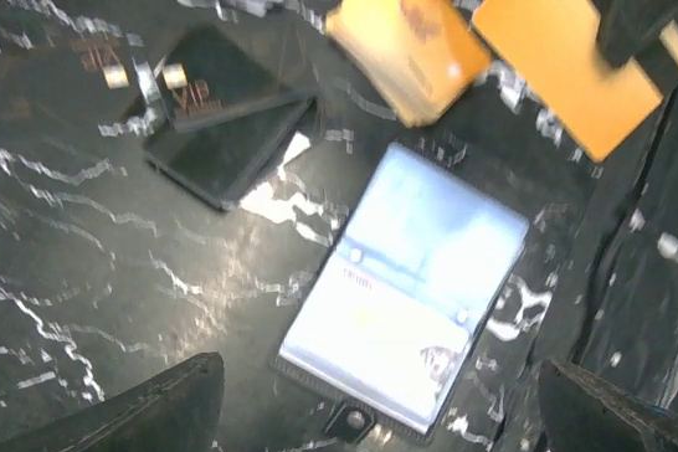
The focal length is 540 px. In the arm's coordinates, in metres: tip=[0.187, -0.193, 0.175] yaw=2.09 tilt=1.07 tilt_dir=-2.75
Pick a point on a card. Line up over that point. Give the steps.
Card: pixel (211, 158)
Going straight down, the gripper lands at: (318, 384)
Error right in the image ≈ -0.062 m
Error up in the image ≈ 0.123 m
Image right, in the arm's axes = (cos(yaw), sin(yaw)) = (cos(2.09), sin(2.09)) = (-0.496, 0.868)
Image up, in the arm's axes = (-sin(yaw), cos(yaw)) = (-0.868, -0.496)
Move = error right × image right + error up × image up = -0.062 × (-0.496, 0.868) + 0.123 × (-0.868, -0.496) = (-0.076, -0.115) m
Target = tip + move = (0.187, -0.193) + (-0.076, -0.115) = (0.111, -0.308) m
Length of the move = √((-0.076)² + (-0.115)²) = 0.138 m
Already lined up (within 0.02 m)? 0.138 ≥ 0.02, so no
